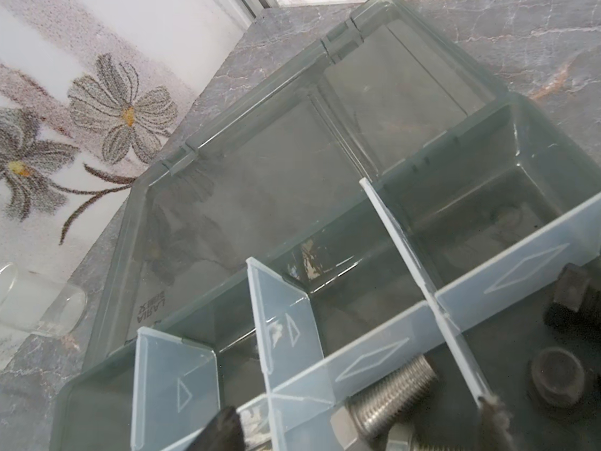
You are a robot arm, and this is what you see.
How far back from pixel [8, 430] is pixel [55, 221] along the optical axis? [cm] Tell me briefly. By about 8.3 centimeters.
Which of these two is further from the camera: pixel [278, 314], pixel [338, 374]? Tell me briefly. Pixel [278, 314], I'd say.
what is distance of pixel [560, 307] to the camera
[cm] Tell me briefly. 12.4 centimeters from the camera.
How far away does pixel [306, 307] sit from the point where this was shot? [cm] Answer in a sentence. I'd say 21.2 centimeters.
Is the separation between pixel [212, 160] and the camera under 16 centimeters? No.
